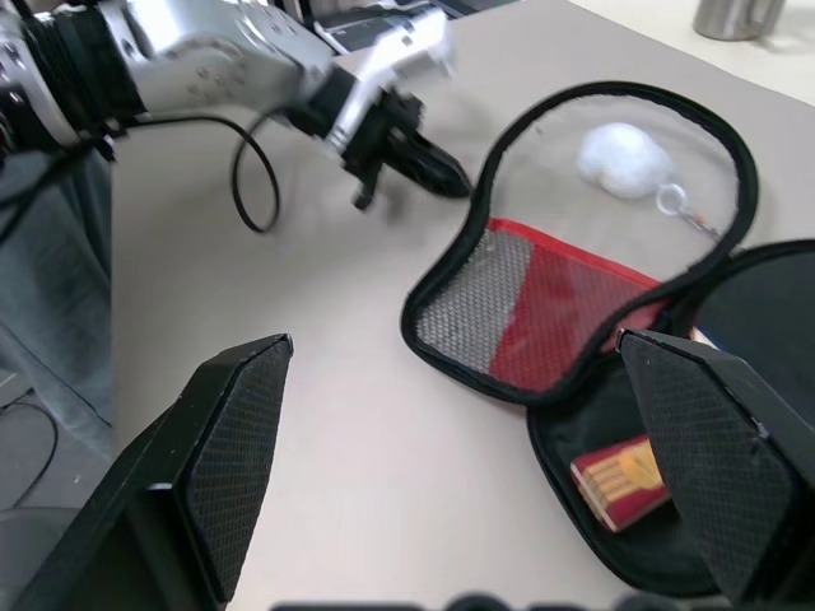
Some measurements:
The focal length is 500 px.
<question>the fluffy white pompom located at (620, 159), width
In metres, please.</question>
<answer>Probably around 0.064 metres.</answer>
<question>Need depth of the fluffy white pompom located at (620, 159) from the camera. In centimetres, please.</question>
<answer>Estimated at 35.6 centimetres.</answer>
